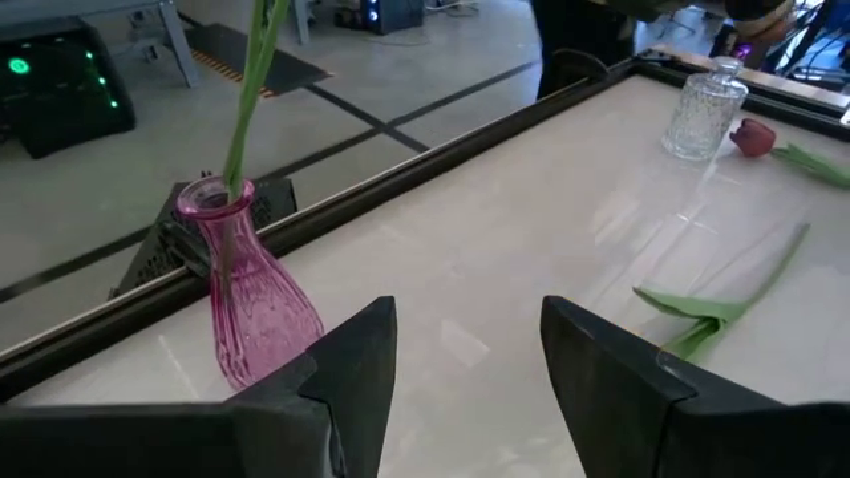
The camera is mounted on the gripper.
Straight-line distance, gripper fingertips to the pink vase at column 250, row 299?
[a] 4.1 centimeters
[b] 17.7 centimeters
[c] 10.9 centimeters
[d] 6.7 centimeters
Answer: b
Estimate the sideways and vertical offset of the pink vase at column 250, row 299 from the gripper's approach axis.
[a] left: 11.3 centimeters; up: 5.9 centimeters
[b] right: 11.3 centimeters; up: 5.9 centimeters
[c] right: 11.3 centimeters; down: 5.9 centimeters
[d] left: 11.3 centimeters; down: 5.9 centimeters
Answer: d
